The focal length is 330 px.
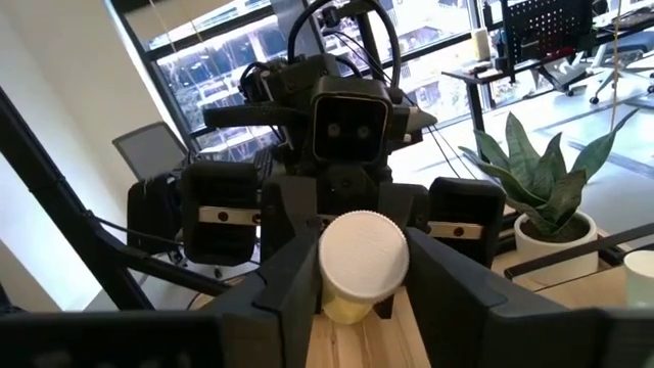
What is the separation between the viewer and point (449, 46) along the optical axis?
329.4 centimetres

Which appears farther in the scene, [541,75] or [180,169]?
[541,75]

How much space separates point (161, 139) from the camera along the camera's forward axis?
2497 mm

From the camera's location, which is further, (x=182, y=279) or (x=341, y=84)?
(x=182, y=279)

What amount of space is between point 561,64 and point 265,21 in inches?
118.08

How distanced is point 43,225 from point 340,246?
10.645ft

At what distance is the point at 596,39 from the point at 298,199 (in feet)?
8.057

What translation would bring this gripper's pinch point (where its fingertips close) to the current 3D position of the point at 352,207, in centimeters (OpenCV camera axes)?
(0.1, -0.5, 9.1)

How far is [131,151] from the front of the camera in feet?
7.644

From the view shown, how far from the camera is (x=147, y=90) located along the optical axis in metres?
3.010

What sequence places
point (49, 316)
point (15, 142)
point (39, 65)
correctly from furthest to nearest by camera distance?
point (39, 65), point (15, 142), point (49, 316)

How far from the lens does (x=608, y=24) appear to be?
2008 mm

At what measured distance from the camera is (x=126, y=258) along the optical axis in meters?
0.510

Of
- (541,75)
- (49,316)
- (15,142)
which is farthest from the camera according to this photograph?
(541,75)

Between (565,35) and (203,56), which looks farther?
(203,56)

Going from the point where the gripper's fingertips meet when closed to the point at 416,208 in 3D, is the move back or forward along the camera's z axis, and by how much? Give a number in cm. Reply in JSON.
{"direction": "forward", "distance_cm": 9.1}

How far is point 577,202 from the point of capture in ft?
1.349

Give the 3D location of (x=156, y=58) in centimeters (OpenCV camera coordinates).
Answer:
(-171.7, -121.8, 319.3)

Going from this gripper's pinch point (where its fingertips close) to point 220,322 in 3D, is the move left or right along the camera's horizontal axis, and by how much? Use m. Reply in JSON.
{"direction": "left", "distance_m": 0.024}

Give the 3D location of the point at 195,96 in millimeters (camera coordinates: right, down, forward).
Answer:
(-1410, -895, 3374)

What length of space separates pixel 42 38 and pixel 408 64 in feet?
10.618

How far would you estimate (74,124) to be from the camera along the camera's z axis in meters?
2.952

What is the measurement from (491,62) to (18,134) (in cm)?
234.6

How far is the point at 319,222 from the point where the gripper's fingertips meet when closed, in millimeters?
75

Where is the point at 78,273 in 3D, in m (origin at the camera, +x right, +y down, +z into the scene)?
(-2.030, 0.710, 2.603)

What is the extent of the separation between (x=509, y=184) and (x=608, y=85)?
140.86 inches

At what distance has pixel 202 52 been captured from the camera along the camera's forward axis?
3238mm
